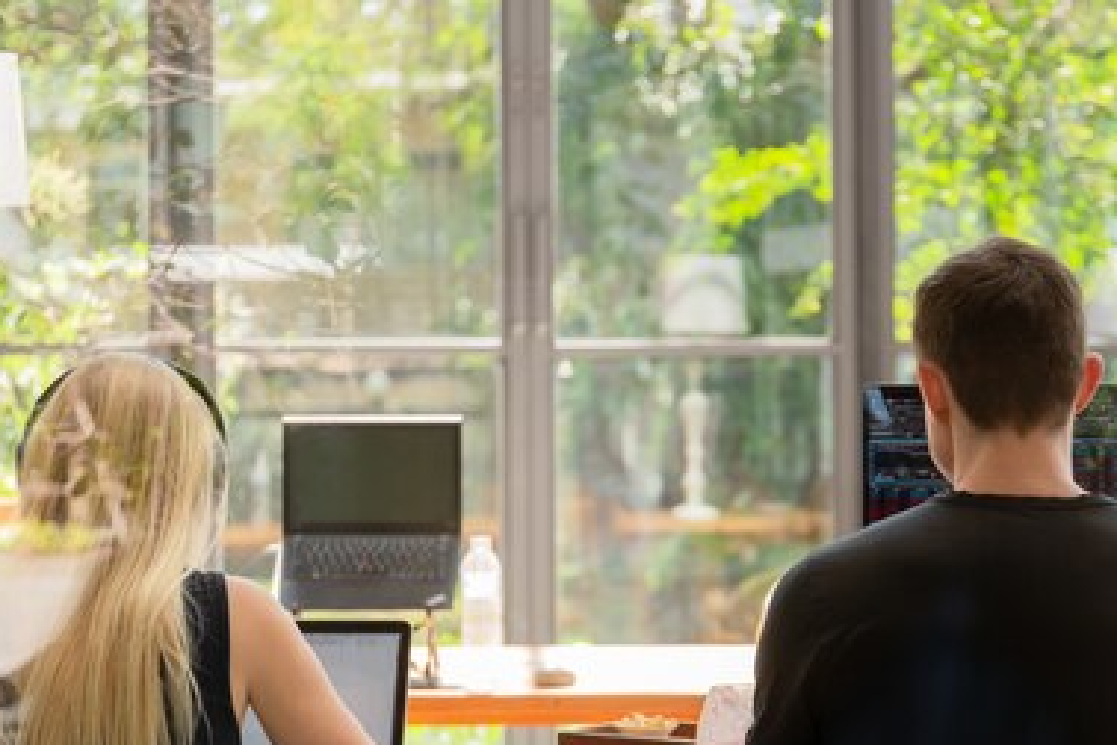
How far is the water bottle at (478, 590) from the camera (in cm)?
559.0
